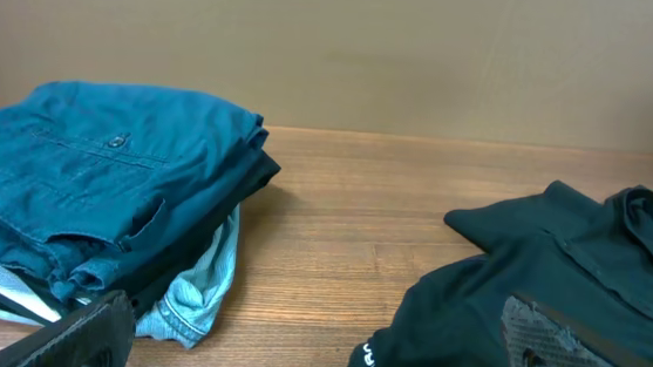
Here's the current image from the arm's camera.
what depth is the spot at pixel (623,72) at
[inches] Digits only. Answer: 23
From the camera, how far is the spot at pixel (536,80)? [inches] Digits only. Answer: 23
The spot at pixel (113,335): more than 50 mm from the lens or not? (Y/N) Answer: Y
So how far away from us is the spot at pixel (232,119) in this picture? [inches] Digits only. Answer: 14
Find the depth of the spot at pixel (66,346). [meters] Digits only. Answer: 0.07
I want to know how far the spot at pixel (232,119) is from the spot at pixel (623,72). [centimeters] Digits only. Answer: 60
